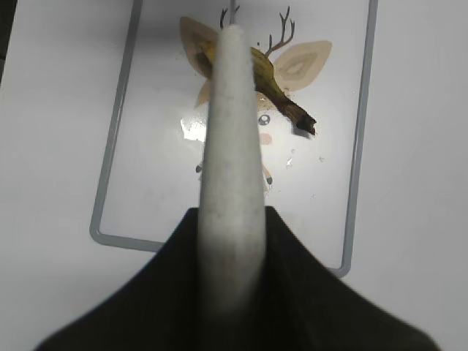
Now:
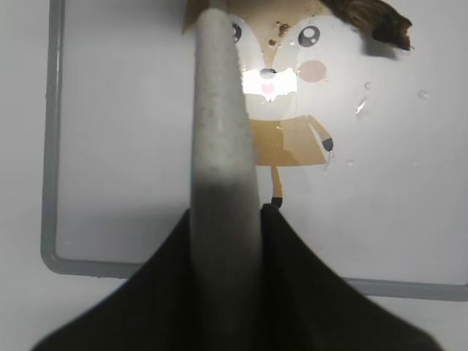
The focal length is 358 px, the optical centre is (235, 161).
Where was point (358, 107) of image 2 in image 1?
[287, 162]
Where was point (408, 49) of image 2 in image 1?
[314, 134]
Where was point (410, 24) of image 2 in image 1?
[315, 122]
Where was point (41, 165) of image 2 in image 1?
[97, 175]
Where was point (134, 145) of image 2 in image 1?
[158, 169]
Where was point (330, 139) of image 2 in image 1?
[270, 177]
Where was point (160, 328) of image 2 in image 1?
on the gripper
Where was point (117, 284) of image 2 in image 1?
[134, 254]
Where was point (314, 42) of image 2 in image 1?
[266, 123]
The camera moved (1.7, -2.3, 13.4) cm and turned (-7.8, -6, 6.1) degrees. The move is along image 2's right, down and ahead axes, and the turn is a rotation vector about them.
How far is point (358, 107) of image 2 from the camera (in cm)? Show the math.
In image 1: (287, 162)
Lens distortion: small
With the camera's turn undone = (287, 162) rotated by (7.8, 6, -6.1) degrees = (324, 105)
Disparity in x = 324 - 358 = -34 px
Pixels from centre = 324 - 235 = 89 px
Depth = (focal length × move right - pixels from centre × move ahead) / disparity = (358 × 1.7 - 89 × 13.4) / (-34) = (608.6 - 1192.6) / (-34) = -584 / (-34) = 17.2 cm
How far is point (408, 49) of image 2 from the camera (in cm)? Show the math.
In image 1: (314, 134)
Lens distortion: small
With the camera's turn undone = (314, 134) rotated by (7.8, 6, -6.1) degrees = (350, 72)
Disparity in x = 350 - 408 = -58 px
Pixels from centre = 350 - 235 = 115 px
Depth = (focal length × move right - pixels from centre × move ahead) / disparity = (358 × 1.7 - 115 × 13.4) / (-58) = (608.6 - 1541) / (-58) = -932.4 / (-58) = 16.1 cm
